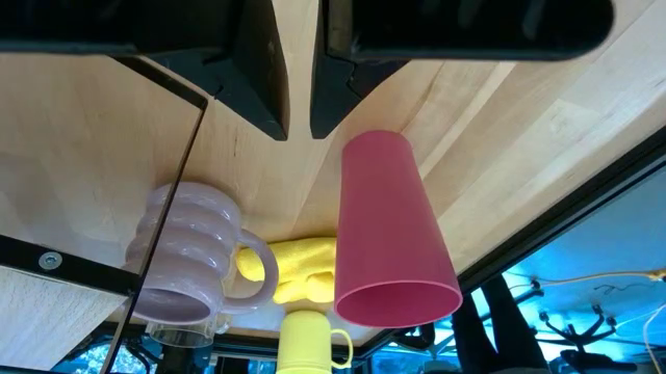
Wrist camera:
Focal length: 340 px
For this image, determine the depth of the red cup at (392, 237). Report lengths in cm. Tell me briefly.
Depth: 19.8 centimetres.
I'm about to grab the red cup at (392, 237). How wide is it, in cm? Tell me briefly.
Somewhere near 6.7 centimetres.
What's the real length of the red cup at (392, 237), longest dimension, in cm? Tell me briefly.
Around 14.4 centimetres, longest side.
